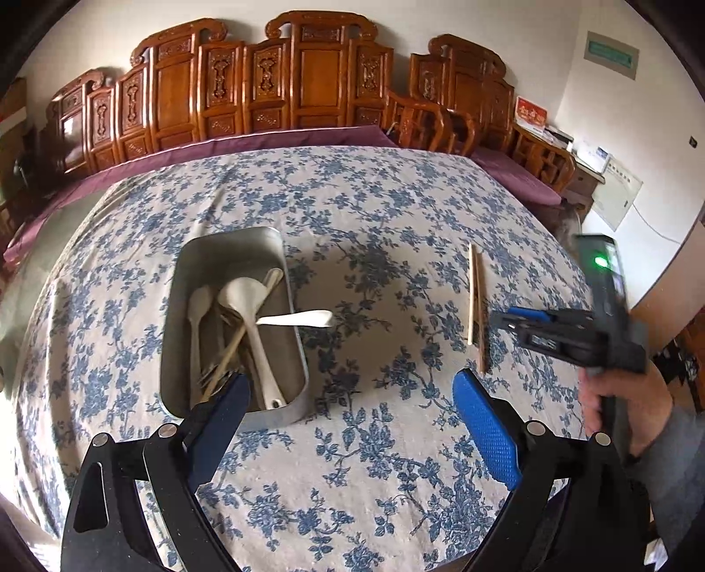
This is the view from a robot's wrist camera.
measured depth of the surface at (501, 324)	26.1 centimeters.
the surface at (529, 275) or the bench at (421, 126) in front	The surface at (529, 275).
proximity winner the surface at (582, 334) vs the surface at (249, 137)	The surface at (582, 334).
